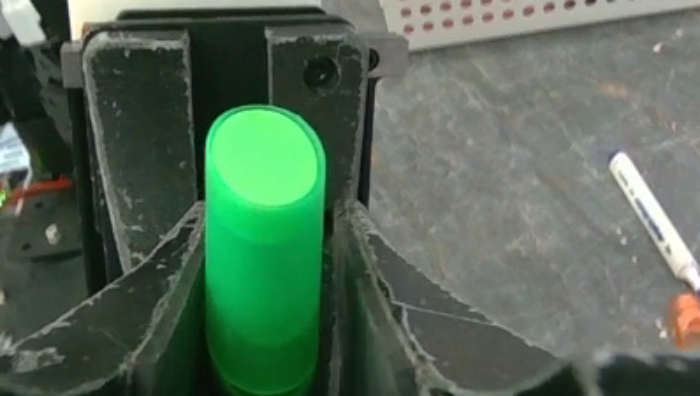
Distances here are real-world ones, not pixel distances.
dist the spot at pixel x=269, y=361 to the spot at pixel x=662, y=92 = 46.9 cm
the spot at pixel x=591, y=139 distance from lens = 49.3 cm
the spot at pixel x=39, y=257–the spot at pixel x=591, y=139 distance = 36.4 cm
